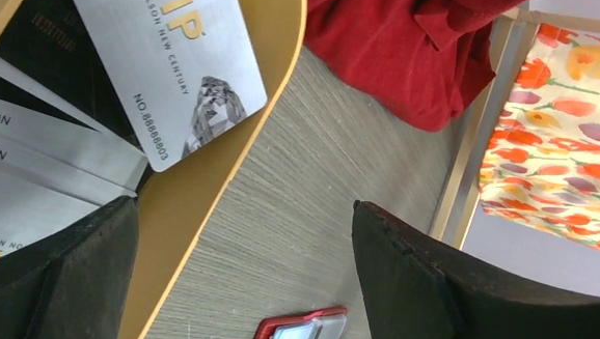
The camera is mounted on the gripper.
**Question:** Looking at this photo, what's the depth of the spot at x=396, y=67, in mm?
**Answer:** 300mm

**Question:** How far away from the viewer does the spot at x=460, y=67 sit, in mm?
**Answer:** 416mm

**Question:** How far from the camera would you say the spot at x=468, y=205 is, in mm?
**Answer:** 597mm

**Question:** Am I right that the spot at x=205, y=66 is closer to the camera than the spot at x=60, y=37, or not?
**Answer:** no

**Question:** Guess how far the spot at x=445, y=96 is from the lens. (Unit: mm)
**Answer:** 390mm

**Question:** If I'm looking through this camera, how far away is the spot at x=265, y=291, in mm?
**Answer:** 321mm

